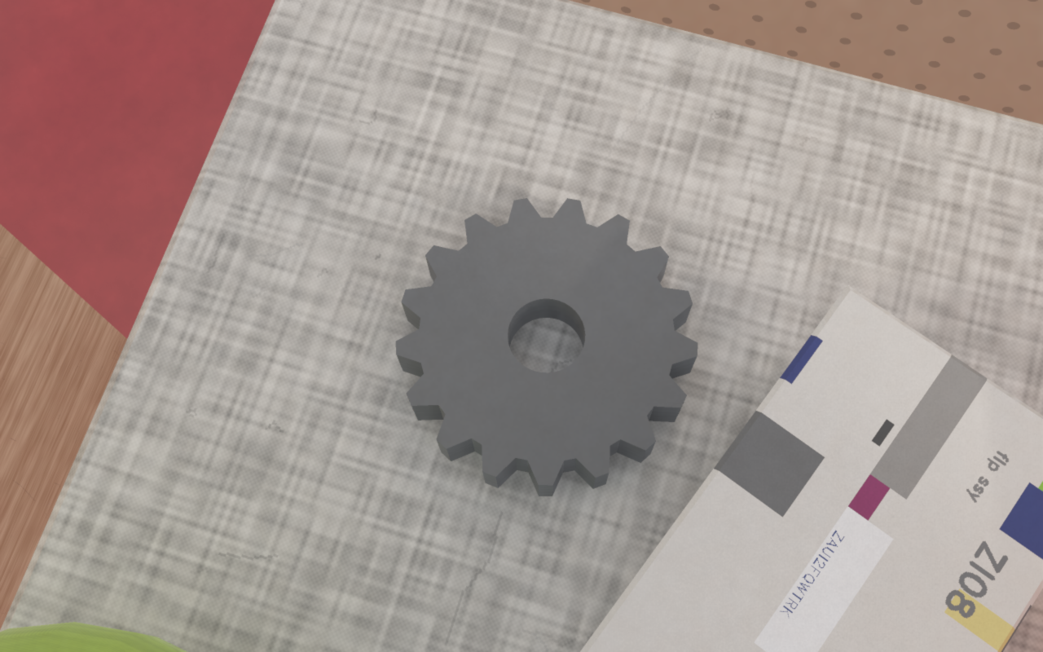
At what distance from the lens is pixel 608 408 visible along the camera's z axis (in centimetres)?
19.6

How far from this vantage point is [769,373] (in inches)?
8.18

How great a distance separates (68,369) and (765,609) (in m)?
0.617

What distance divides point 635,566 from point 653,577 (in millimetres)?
39

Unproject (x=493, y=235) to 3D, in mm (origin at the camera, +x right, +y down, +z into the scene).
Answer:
(-5, -16, 206)

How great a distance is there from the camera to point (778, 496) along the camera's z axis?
162mm

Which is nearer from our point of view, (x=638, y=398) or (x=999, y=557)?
(x=999, y=557)

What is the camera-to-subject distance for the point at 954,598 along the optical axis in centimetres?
15.8

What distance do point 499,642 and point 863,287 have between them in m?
0.089

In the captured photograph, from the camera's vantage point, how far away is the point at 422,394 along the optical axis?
0.197 meters

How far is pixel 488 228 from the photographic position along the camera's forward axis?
8.12 inches

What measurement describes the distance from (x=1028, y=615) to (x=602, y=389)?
79mm

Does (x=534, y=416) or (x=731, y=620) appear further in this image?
(x=534, y=416)

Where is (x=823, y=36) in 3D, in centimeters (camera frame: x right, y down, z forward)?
(12.2, -11.7, 48.2)

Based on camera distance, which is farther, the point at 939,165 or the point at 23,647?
the point at 939,165

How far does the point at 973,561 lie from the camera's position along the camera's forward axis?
15.9cm

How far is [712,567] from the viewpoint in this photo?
0.160 m
